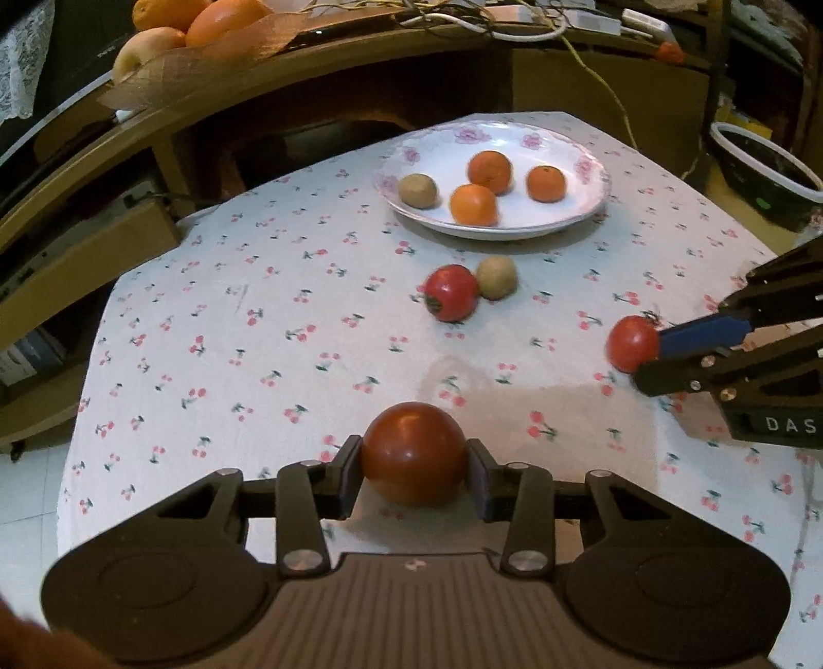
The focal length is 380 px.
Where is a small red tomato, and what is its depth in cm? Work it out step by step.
Pixel: (452, 288)
Opposite edges: (446, 265), (457, 320)
Apparent size = sqrt((457 - 446)^2 + (320 - 265)^2) = 56 px
Actual size: about 3.1 cm
Distance from the camera = focal length * actual size / apparent size = 380 * 3.1 / 56 = 21.0 cm
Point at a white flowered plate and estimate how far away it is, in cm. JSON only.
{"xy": [438, 152], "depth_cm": 30.7}
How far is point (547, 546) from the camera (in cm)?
6.3
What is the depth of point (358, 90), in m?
0.39
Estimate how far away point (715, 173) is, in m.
0.45
